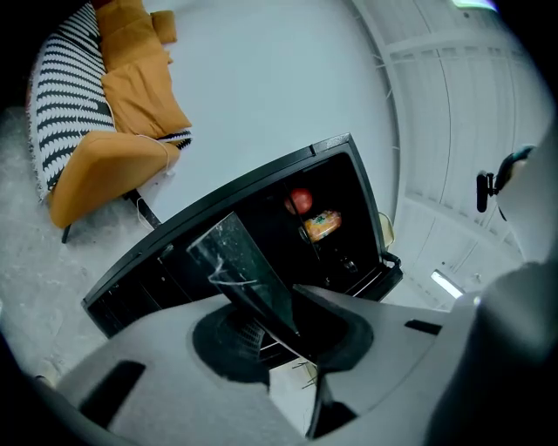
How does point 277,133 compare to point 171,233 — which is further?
point 277,133

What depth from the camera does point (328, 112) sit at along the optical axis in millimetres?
819

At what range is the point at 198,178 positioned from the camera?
0.754m

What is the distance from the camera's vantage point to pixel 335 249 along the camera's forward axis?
376 millimetres

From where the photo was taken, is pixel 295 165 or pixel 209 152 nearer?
pixel 295 165

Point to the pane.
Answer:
[248, 274]

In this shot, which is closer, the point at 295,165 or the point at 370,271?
the point at 295,165

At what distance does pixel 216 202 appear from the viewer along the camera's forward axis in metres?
0.198

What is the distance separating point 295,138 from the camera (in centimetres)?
84.0

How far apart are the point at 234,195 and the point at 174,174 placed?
2.693 ft

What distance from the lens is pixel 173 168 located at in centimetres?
67.2

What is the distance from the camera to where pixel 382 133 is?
1.073 meters

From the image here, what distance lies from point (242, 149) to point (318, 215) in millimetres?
707

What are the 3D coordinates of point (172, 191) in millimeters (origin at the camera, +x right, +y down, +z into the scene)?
(-716, -208, 727)

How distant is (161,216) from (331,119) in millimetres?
1491

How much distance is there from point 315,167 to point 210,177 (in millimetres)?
730

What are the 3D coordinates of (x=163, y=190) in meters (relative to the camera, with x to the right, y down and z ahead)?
(-0.778, -0.215, 0.704)

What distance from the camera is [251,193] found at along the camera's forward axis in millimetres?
209
